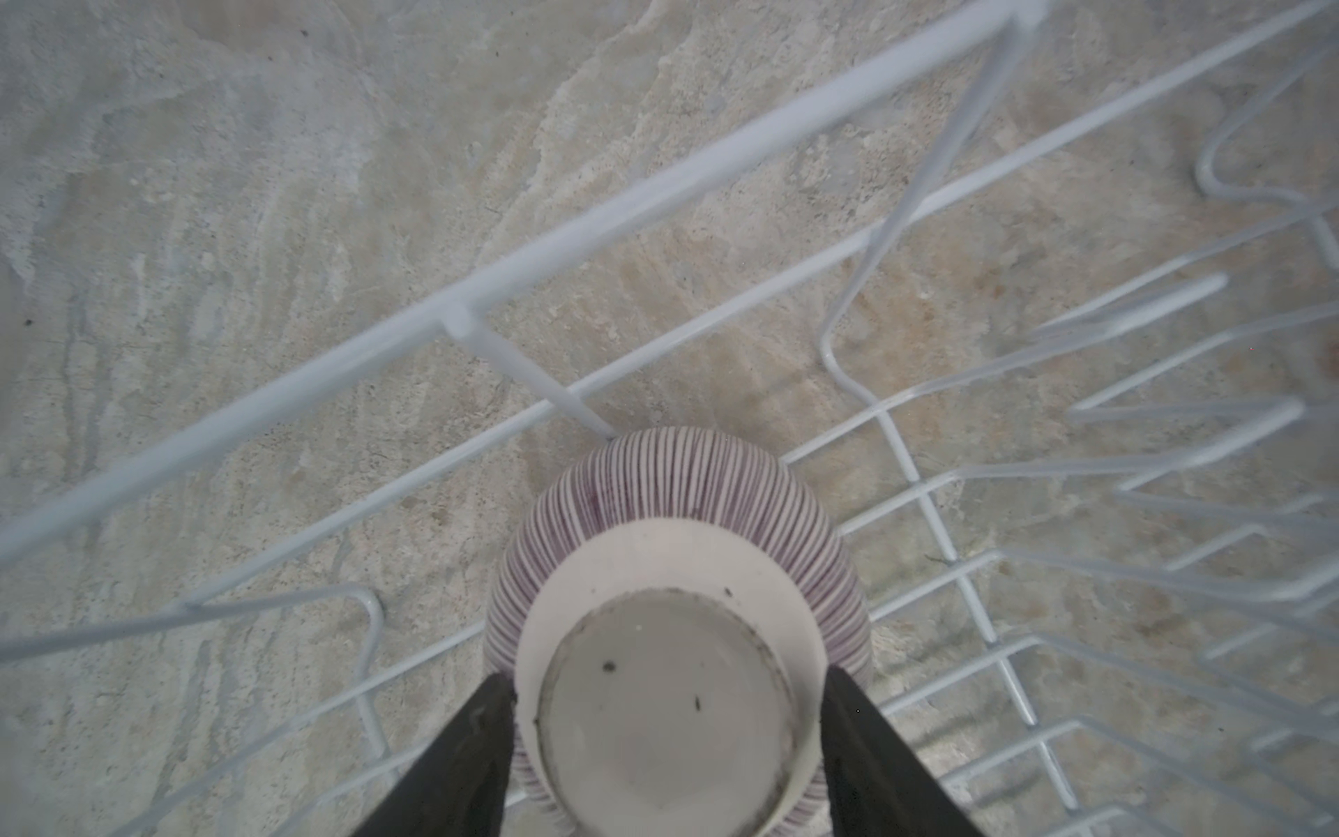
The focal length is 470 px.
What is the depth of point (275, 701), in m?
0.179
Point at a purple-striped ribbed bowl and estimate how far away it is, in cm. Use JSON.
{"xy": [667, 478], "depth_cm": 9.7}
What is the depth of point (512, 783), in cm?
17.0
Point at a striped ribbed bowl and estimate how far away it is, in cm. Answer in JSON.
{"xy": [676, 538], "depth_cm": 9.0}
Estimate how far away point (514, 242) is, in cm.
18.2
